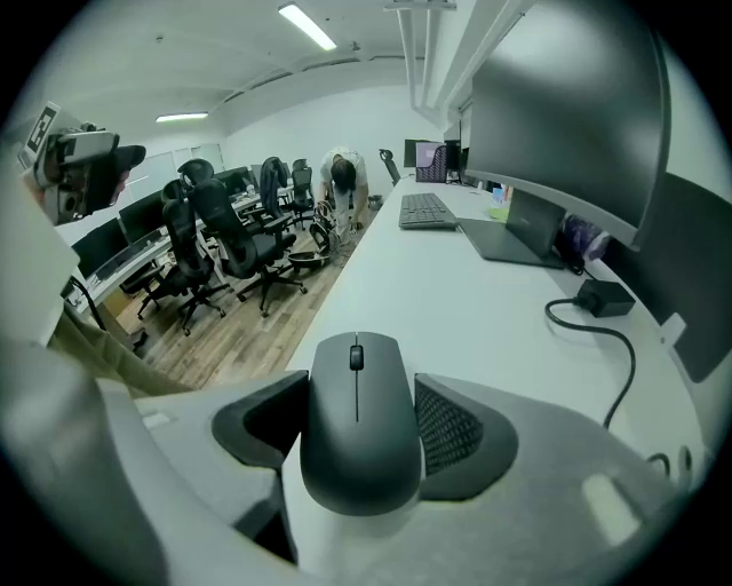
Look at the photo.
the spot at (426,239) depth estimate	1.1 feet
distant one of the dark grey computer mouse at (357,418), the spot at (304,168)	the spot at (304,168)
distance the spot at (251,306) to the dark grey computer mouse at (357,418)	5.4 feet
the spot at (395,377) vs the spot at (276,143) nearer	the spot at (395,377)
Distance (the spot at (229,293), the spot at (304,168))	7.0 feet
the spot at (251,306) z-depth	4.5 feet
lens-to-spot at (269,294) distance	4.9 feet
